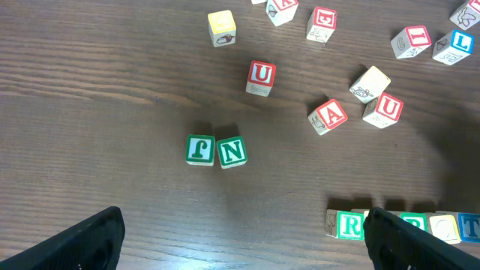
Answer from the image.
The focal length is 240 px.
Suppose someone exchanges the positions of the red-lettered cube at (x=327, y=117) and the yellow block at (x=220, y=19); where would the yellow block at (x=220, y=19) sit relative to the red-lettered cube at (x=327, y=117) in the photo, right or left?
Right
If the yellow block at (x=220, y=19) were packed so it is in the same image column as the red-lettered cube at (x=327, y=117), would that mean pushing it right?
Yes
